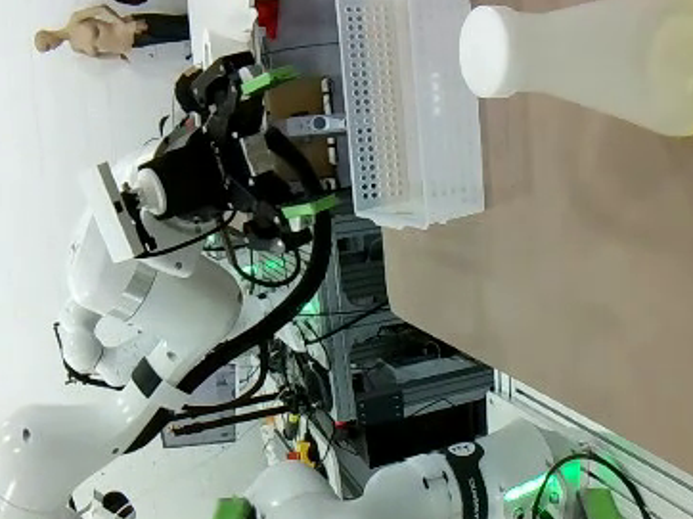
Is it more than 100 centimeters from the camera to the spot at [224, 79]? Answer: no
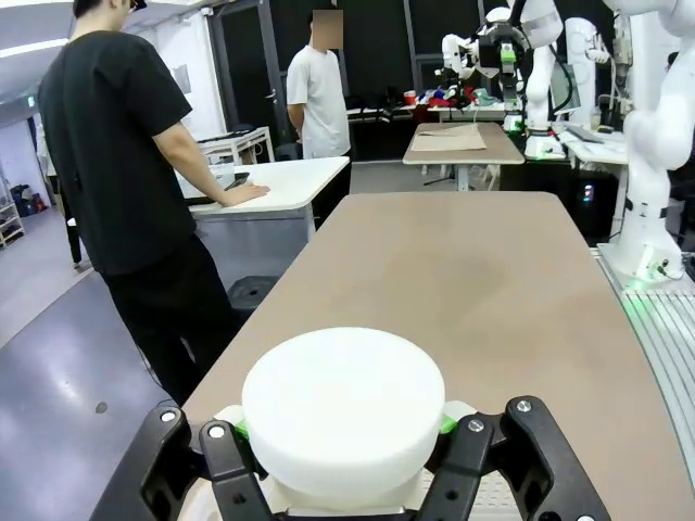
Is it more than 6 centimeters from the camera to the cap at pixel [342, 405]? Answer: yes
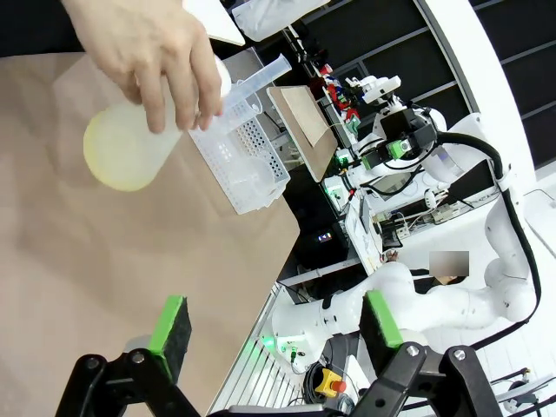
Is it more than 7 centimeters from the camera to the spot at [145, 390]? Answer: yes
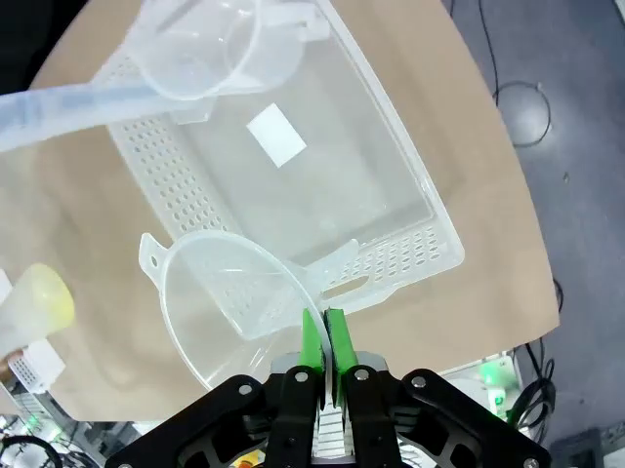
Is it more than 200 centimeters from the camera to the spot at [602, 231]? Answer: no
